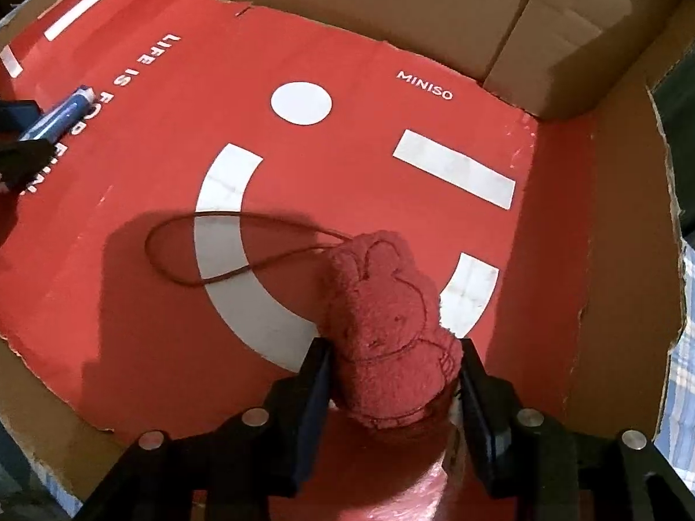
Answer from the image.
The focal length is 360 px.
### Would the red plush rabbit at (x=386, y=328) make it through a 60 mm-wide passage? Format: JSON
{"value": true}

